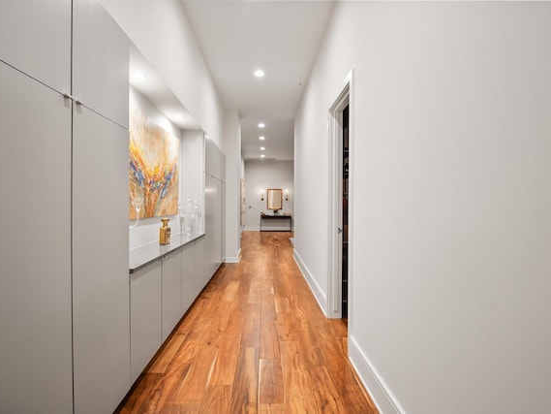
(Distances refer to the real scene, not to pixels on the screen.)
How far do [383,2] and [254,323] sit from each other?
274 cm

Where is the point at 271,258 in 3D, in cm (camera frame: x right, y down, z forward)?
(-9, 115, 620)

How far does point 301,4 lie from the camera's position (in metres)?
2.74

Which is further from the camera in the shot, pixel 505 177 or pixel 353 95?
pixel 353 95

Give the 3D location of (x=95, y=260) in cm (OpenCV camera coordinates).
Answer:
(-86, 25, 131)

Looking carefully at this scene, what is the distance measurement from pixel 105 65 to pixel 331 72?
7.13 ft

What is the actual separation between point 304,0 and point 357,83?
4.25 ft

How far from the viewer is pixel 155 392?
5.60 feet

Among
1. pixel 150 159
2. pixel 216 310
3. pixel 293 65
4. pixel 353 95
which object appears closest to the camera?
pixel 353 95

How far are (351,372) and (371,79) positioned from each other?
2004 mm

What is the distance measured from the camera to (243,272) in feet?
15.9

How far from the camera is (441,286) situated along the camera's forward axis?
1.09m

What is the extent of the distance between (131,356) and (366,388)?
1475mm

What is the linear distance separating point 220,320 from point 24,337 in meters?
2.05

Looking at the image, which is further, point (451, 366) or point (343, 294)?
point (343, 294)

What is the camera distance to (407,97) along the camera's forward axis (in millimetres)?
1353

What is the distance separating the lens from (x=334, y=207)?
2922 mm

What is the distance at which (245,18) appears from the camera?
2973mm

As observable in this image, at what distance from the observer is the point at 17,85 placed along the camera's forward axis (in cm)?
90

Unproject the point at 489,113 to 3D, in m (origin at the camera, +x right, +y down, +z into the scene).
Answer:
(0.65, -0.28, 0.85)

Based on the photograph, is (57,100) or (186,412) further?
(186,412)

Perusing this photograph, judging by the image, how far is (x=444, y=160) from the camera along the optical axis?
1063mm

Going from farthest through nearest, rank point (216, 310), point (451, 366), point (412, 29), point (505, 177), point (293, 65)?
point (293, 65) → point (216, 310) → point (412, 29) → point (451, 366) → point (505, 177)
